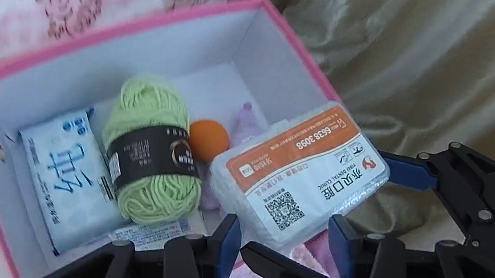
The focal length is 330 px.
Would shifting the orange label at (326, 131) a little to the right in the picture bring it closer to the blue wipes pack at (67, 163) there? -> no
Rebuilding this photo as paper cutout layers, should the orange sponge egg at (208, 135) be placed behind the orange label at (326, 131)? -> yes
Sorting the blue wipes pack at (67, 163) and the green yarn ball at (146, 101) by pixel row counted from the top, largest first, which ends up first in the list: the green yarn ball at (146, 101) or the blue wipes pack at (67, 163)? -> the blue wipes pack
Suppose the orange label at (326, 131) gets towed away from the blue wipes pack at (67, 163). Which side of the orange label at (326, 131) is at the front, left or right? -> right
